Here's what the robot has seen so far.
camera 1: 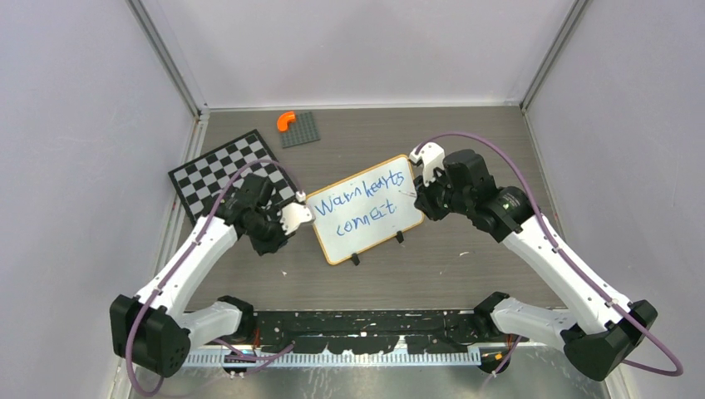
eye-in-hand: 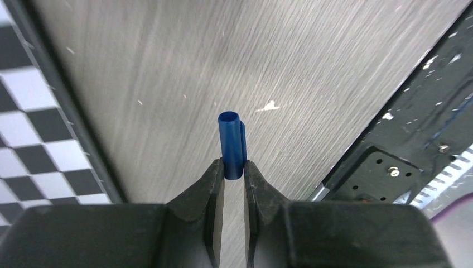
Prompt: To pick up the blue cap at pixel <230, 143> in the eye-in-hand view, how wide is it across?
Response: 1.4 cm.

